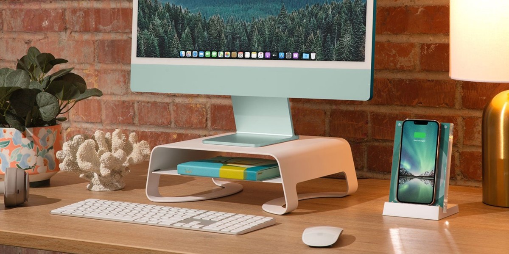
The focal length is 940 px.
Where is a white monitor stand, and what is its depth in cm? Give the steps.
Location: (260, 140)
Edges: (150, 157), (350, 154)
Apparent span = sqrt((350 - 150)^2 + (157 - 154)^2) = 200 px
Physical span: about 36.7 cm
Distance = focal length * physical span / apparent span = 940 * 36.7 / 200 = 172.5 cm
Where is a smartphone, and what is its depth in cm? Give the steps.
Location: (418, 161)
Edges: (414, 202), (421, 120)
Apparent span = sqrt((421 - 414)^2 + (202 - 120)^2) = 82 px
Physical span: about 14.2 cm
Distance = focal length * physical span / apparent span = 940 * 14.2 / 82 = 162.8 cm
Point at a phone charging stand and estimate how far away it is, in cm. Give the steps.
Location: (440, 182)
Edges: (415, 217), (441, 122)
Apparent span = sqrt((441 - 415)^2 + (217 - 122)^2) = 98 px
Physical span: about 16.6 cm
Distance = focal length * physical span / apparent span = 940 * 16.6 / 98 = 159.2 cm
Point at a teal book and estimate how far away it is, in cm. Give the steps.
Location: (231, 168)
Edges: (176, 167), (278, 169)
Apparent span = sqrt((278 - 176)^2 + (169 - 167)^2) = 102 px
Physical span: about 17.8 cm
Distance = focal length * physical span / apparent span = 940 * 17.8 / 102 = 164.0 cm
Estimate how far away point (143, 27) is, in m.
1.85
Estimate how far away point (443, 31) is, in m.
1.90
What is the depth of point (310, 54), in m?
1.69
